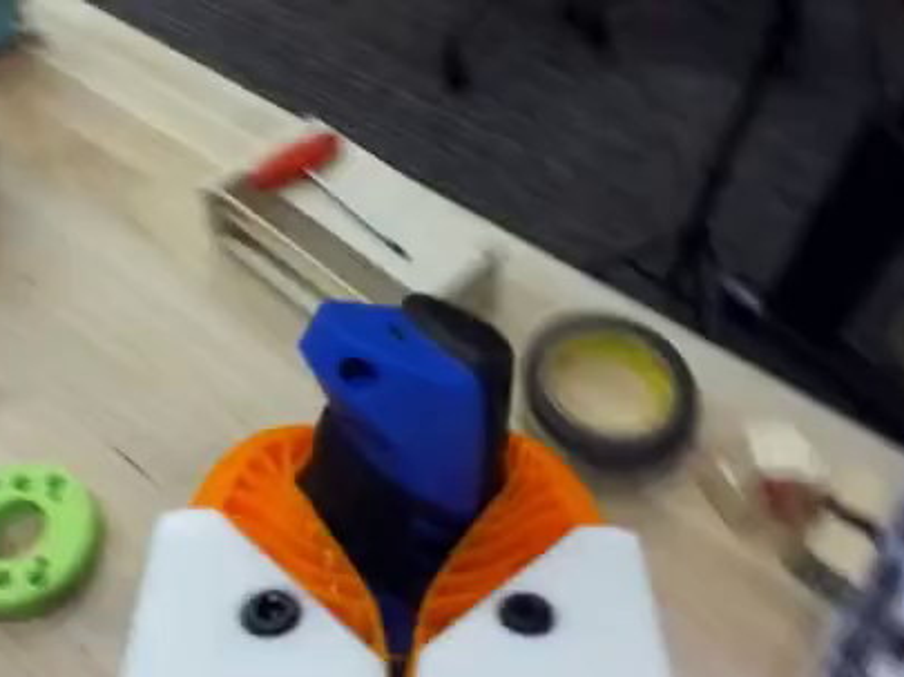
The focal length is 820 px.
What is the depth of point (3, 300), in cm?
57.6
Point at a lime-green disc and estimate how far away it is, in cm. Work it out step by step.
Position in the image: (16, 584)
Edge pixels: (15, 465), (15, 617)
Apparent span = 617 - 465 = 152 px
Real span: about 8.9 cm
Depth = focal length * real span / apparent span = 820 * 8.9 / 152 = 48.0 cm
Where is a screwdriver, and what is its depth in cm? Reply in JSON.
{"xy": [313, 153], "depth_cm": 57.0}
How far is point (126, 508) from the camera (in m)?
0.49
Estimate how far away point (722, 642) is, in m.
0.45
